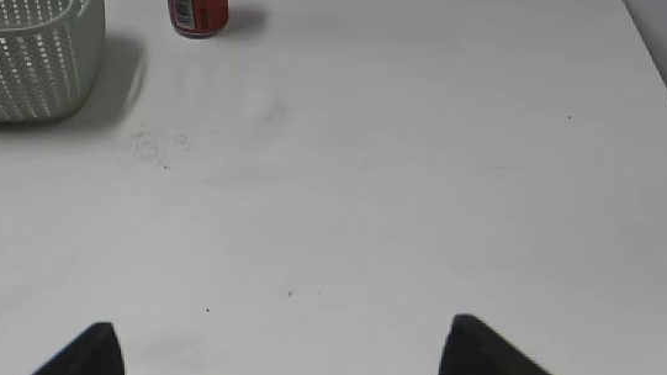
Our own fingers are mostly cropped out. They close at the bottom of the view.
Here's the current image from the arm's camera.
Tell me how far the end effector's fingertips are from the basket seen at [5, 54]. Answer in inches.
Answer: 14.9
